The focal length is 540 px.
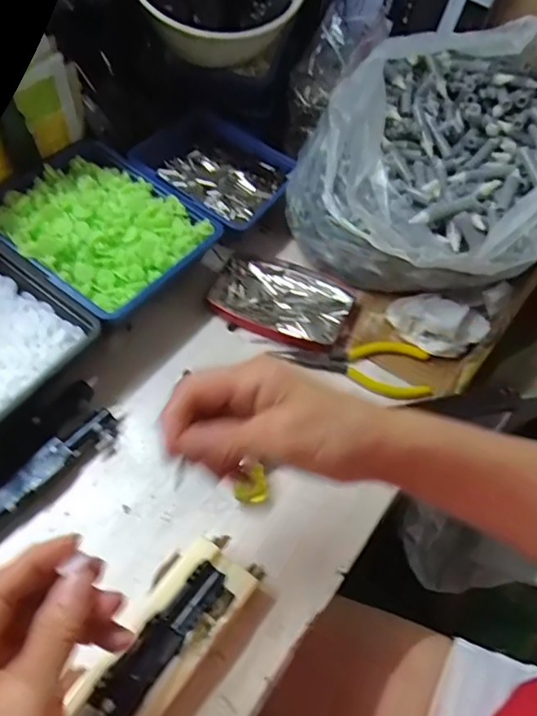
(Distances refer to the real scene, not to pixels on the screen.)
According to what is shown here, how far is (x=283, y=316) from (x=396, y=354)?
10.0 cm

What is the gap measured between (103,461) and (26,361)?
0.300 ft

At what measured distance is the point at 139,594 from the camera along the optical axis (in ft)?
1.09

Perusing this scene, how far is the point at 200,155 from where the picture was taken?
558 millimetres

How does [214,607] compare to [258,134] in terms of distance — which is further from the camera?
[258,134]

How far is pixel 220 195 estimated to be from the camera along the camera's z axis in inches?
20.37

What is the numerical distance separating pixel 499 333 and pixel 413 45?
268mm

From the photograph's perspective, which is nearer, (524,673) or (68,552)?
(68,552)

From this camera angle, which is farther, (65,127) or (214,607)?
(65,127)

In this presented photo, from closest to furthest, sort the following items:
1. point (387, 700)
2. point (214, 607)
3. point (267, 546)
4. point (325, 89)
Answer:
point (214, 607) < point (267, 546) < point (387, 700) < point (325, 89)

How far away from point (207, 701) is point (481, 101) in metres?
0.50

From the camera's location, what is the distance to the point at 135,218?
17.65 inches

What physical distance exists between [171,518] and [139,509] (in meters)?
0.02

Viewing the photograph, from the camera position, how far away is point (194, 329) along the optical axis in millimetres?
464

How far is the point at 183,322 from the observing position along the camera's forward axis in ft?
1.53

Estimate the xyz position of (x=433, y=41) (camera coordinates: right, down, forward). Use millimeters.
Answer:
(146, -282, 487)

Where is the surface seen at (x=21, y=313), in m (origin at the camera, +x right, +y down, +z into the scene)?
(-0.187, -0.034, 0.396)

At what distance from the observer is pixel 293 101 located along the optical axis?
54.9 centimetres

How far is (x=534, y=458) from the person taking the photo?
289mm

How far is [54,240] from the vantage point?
416 mm

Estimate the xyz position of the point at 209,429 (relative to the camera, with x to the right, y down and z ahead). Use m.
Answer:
(-0.029, 0.035, 0.265)

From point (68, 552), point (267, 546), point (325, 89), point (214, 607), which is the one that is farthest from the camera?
point (325, 89)

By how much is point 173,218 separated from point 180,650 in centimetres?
32.5
